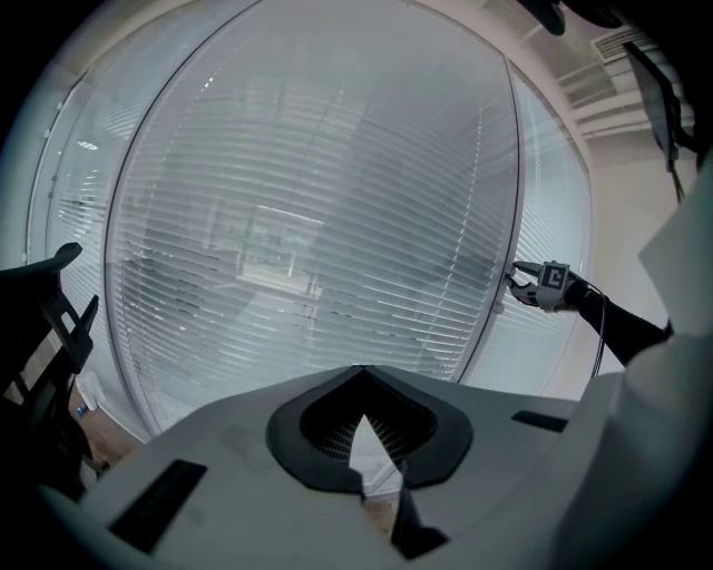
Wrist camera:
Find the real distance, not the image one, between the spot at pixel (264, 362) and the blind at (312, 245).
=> Approximately 25.1 cm
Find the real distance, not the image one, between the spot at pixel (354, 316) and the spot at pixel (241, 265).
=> Approximately 22.7 cm
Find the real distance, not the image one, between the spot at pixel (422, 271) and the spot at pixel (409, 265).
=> Approximately 3.4 cm
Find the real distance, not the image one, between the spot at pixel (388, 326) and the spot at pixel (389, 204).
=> Approximately 23.9 cm
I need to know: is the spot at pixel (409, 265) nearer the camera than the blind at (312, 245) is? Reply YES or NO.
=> NO
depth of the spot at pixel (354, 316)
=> Approximately 31.6 cm
